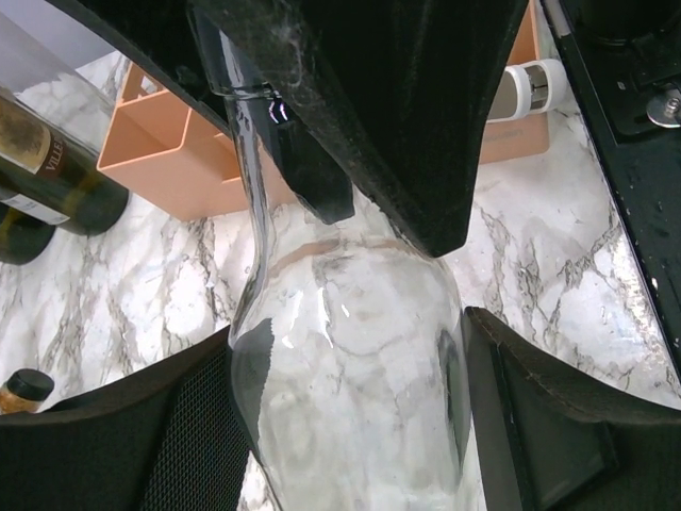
3D distance between pixel (80, 113) and pixel (301, 422): 45.4 centimetres
pixel (362, 338) depth estimate: 9.9 centimetres
pixel (301, 422) observed depth: 10.1 centimetres
straight-line distance pixel (362, 338) to pixel (653, 25): 33.3 centimetres
range offset pixel (80, 113) behind pixel (263, 121): 36.9 centimetres
